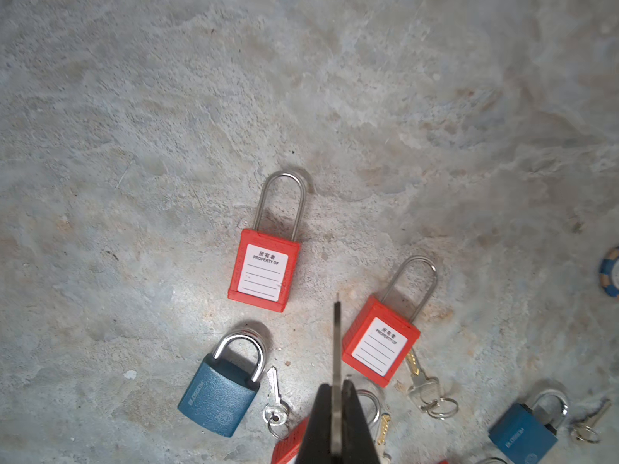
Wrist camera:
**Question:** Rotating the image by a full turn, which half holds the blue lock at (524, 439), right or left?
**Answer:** Right

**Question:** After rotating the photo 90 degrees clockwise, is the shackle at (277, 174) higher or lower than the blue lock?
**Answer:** Higher

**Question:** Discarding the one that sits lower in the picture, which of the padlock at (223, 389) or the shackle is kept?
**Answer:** The shackle

